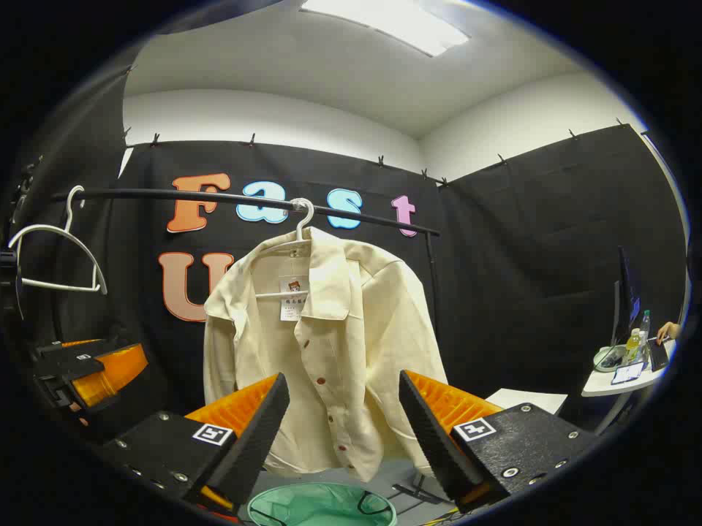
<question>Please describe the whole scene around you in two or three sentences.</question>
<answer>A cream jacket-like shirt hangs on a white hanger from a black rail, with an empty white hanger further left. Behind it, black fabric covers the walls and carries large colourful letters, while a green-rimmed container sits below. On the right, a white table holds bottles and a few other items, with a person's hand at the edge.</answer>
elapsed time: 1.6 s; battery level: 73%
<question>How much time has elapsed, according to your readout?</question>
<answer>The elapsed time is 1.6 s.</answer>
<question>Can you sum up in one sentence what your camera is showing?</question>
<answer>A cream button-front garment hangs from a black rail in a room lined with black fabric, with gripper jaws at the bottom of the view.</answer>
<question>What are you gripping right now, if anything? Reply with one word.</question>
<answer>Nothing</answer>
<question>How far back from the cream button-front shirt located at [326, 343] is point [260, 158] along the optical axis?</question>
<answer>My estimate is 71.2 centimeters.</answer>
